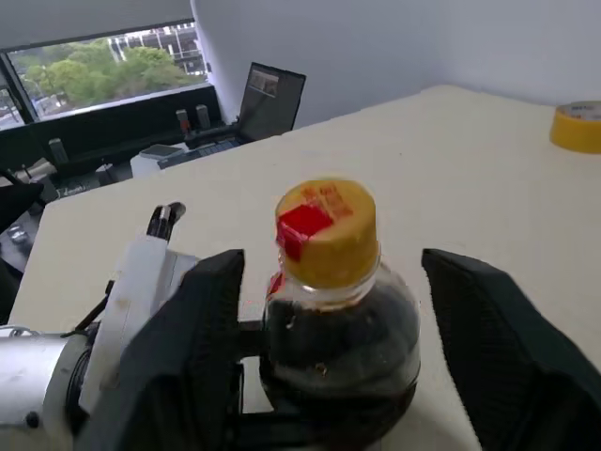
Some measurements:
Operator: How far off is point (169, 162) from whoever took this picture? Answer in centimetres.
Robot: 96 centimetres.
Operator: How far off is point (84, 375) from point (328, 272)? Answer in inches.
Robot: 4 inches.
